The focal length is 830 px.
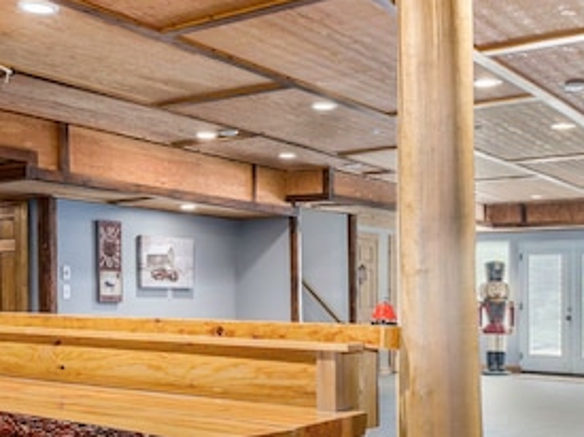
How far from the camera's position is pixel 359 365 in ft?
6.74

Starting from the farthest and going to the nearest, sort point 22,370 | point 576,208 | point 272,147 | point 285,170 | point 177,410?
point 576,208
point 285,170
point 272,147
point 22,370
point 177,410

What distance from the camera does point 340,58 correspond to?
4317 mm

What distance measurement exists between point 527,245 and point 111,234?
7150 millimetres

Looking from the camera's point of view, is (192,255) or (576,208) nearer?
(192,255)

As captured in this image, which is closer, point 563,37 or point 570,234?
point 563,37

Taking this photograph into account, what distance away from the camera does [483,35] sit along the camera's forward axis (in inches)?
155

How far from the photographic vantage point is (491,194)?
10405 millimetres

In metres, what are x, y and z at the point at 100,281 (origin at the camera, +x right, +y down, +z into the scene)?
(-1.81, 0.60, 7.87)

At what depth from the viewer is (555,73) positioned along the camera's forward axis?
4.56 metres

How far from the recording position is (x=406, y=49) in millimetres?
2166

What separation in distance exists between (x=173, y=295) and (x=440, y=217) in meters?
6.75

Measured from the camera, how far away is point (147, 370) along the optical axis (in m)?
2.38

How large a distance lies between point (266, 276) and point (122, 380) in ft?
22.0

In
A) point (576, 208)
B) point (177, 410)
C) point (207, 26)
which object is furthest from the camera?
point (576, 208)

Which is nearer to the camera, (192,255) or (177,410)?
(177,410)

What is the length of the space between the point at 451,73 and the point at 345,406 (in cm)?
88

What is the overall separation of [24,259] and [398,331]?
5.95 metres

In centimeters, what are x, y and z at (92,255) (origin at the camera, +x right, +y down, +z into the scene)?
(-188, 36, 784)

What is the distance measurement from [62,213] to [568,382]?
7.03 metres

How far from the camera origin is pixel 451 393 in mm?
2063

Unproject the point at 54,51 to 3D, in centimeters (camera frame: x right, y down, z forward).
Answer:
(-119, -83, 423)

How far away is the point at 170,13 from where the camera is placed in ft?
12.0
